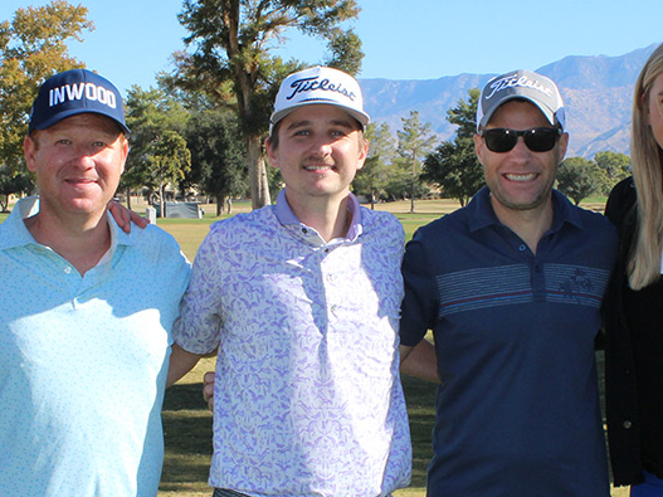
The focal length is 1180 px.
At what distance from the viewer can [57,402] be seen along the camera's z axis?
2994 millimetres

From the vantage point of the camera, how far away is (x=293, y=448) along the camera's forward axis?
302cm

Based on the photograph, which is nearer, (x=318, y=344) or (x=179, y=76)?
(x=318, y=344)

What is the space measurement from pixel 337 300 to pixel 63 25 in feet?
149

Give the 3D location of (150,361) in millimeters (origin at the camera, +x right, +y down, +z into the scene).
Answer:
(-480, 300, 3130)

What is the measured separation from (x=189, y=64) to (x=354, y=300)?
2913 centimetres

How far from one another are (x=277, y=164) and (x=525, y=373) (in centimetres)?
88

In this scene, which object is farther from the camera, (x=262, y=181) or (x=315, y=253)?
(x=262, y=181)

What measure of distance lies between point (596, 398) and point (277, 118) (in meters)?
1.19

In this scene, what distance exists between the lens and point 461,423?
317 centimetres

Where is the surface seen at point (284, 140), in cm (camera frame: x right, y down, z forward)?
(-13, -30, 330)

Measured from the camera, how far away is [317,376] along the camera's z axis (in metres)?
3.03

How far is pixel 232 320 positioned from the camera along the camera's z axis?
3.13m

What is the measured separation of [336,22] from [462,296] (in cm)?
2939

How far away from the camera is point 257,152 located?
31.5 meters

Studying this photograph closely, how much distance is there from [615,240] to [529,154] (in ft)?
1.14

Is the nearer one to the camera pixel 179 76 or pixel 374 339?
pixel 374 339

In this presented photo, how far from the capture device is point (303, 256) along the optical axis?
315 centimetres

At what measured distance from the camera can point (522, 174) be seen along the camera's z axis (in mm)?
3330

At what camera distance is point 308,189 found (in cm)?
321

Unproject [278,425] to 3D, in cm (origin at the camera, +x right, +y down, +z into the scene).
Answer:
(-14, 46, 303)
